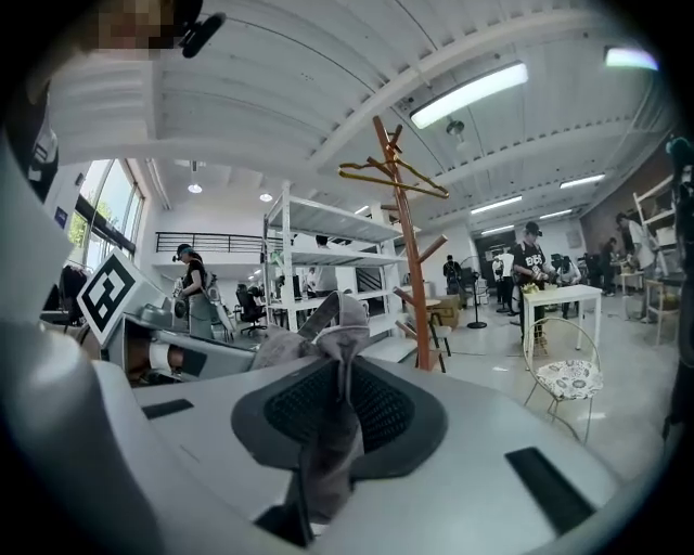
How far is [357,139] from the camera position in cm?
177.9

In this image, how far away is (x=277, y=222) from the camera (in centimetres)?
162.2

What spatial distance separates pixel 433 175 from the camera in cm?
257.1

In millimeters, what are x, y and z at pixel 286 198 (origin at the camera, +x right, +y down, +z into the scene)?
(-484, -621, 1204)

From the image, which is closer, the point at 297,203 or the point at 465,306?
the point at 297,203

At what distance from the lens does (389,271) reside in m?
2.797

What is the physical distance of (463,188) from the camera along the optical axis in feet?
9.574

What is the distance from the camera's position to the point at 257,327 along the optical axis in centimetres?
351.0

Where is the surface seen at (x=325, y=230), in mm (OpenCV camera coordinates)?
(-272, -589, 2055)

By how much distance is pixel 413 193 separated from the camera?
117.83 inches

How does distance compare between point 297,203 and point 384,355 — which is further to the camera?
point 384,355

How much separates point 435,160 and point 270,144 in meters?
2.511

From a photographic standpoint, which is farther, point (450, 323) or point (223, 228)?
point (223, 228)

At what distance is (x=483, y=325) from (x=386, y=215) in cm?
296.6

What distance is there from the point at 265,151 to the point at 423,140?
2.160 meters

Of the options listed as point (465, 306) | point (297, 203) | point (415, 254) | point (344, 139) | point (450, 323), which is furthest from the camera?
point (465, 306)

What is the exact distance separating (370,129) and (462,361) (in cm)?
315.4

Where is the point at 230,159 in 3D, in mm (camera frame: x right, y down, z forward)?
(-1451, -1448, 1526)

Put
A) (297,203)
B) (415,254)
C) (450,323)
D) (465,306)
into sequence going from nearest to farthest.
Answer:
(415,254)
(297,203)
(450,323)
(465,306)

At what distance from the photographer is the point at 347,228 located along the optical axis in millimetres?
2038

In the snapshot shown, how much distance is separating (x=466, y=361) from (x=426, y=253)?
2.161m

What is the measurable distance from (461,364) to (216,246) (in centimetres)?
840.0

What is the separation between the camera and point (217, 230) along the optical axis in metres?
5.668
